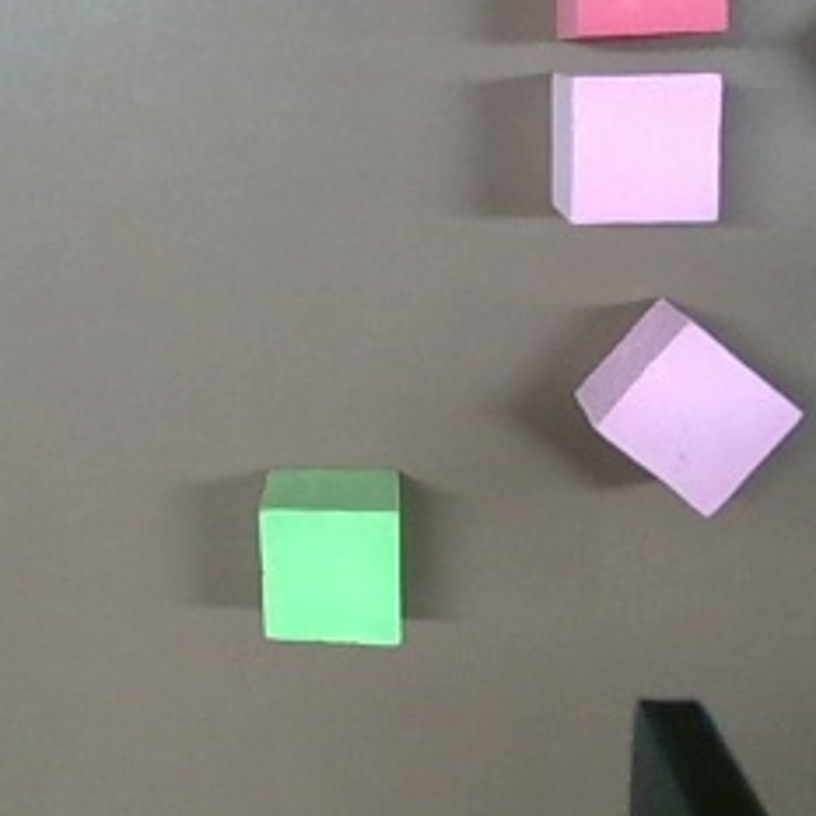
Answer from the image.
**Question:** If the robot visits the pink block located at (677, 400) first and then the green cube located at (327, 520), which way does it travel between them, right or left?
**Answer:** Left

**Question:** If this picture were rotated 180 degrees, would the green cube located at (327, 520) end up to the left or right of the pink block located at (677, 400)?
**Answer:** Right

